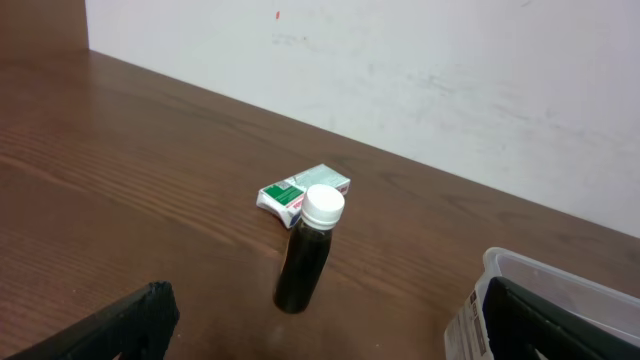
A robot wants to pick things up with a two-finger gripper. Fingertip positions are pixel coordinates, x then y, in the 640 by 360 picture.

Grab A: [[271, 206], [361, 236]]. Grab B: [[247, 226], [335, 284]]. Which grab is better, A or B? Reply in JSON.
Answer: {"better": "A", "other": "misses"}

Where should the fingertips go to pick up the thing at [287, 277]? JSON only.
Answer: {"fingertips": [[282, 218], [345, 240]]}

